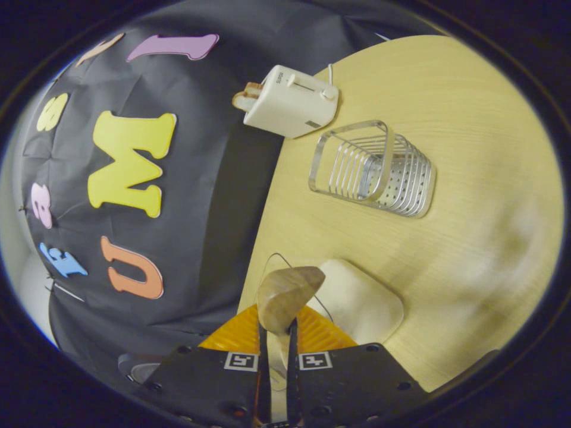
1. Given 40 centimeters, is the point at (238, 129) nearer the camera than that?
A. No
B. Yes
A. No
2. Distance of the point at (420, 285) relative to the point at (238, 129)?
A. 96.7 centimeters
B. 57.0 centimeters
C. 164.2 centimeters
B. 57.0 centimeters
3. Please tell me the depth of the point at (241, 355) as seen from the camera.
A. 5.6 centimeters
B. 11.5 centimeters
A. 5.6 centimeters
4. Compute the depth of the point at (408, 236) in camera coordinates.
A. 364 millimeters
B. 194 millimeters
B. 194 millimeters
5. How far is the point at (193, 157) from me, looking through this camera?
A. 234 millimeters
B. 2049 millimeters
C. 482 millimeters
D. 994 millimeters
C. 482 millimeters
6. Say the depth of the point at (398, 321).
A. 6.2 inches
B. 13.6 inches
A. 6.2 inches
